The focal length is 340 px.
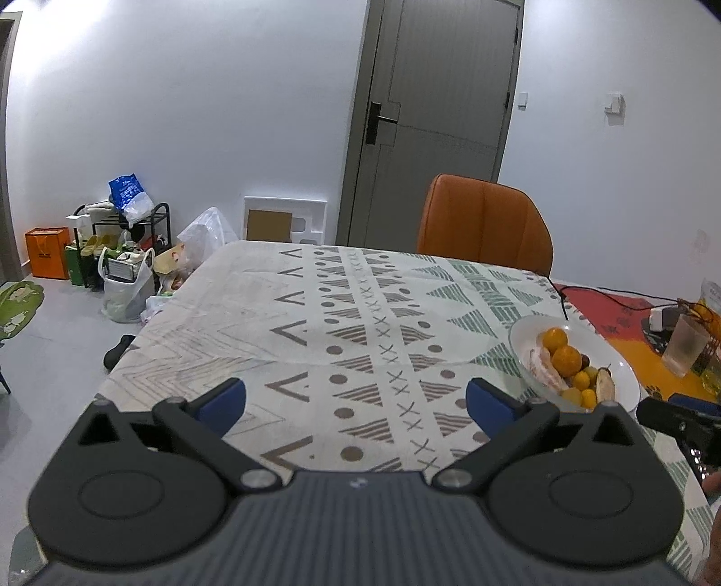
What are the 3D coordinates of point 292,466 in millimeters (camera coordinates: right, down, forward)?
(-51, 131, 239)

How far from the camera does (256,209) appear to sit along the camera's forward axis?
172.5cm

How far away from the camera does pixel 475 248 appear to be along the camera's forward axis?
95.7 centimetres

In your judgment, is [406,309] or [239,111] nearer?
[406,309]

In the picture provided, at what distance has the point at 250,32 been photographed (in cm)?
127.4

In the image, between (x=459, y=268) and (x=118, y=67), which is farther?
(x=118, y=67)

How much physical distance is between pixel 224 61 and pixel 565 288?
1847 millimetres

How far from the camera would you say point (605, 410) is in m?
0.074

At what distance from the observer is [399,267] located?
0.608m

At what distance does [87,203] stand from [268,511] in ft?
7.888

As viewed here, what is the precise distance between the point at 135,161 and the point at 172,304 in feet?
5.722

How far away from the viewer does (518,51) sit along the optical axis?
4.539ft

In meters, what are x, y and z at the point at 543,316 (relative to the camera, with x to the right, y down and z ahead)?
(0.275, 0.023, 0.443)

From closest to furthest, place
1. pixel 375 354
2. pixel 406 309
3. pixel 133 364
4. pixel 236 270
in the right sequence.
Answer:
pixel 133 364
pixel 375 354
pixel 406 309
pixel 236 270

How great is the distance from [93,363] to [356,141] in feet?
5.675

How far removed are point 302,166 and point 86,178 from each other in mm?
1439

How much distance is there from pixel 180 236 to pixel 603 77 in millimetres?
2125

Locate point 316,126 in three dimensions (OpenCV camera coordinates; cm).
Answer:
(-21.6, -91.7, 158.7)

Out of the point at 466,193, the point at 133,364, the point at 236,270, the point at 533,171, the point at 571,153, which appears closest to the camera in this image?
the point at 133,364

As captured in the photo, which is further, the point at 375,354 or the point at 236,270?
the point at 236,270

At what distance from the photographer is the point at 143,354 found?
31.0 cm

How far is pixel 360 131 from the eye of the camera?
1.617 meters

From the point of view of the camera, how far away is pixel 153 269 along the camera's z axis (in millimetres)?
1506
